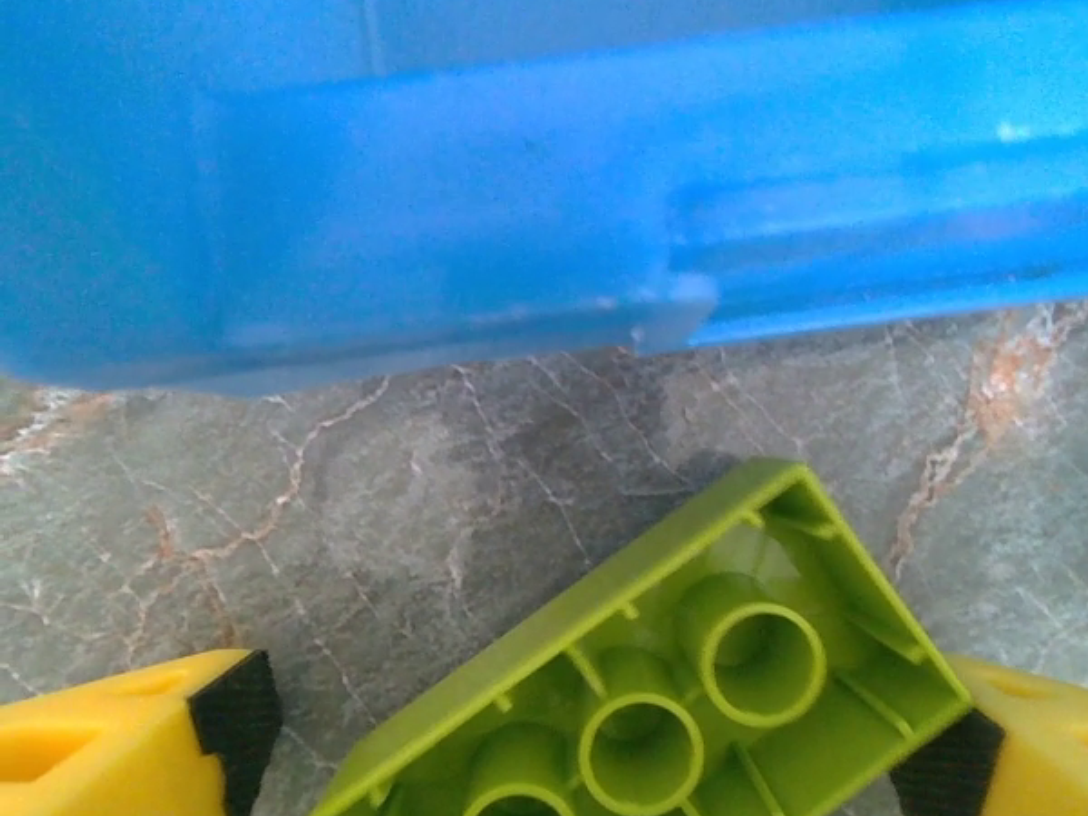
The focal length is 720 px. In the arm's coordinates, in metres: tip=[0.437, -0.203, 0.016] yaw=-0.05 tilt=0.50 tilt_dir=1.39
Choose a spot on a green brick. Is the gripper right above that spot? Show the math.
Green brick: pixel (653, 691)
Where the gripper would land: (580, 684)
Gap right in the image ≈ 0.007 m
Gap up in the image ≈ 0.005 m
Image right, in the arm's axes = (cos(yaw), sin(yaw)) = (cos(-0.05), sin(-0.05)) = (0.999, -0.050)
Image up, in the arm's axes = (-sin(yaw), cos(yaw)) = (0.050, 0.999)
Move = gap right × image right + gap up × image up = 0.007 × (0.999, -0.050) + 0.005 × (0.050, 0.999) = (0.007, 0.005) m
Target = tip + move = (0.437, -0.203) + (0.007, 0.005) = (0.444, -0.198) m
Distance to move = √(0.007² + 0.005²) = 0.009 m
Lined up (within 0.02 m)? 0.009 < 0.02, so yes
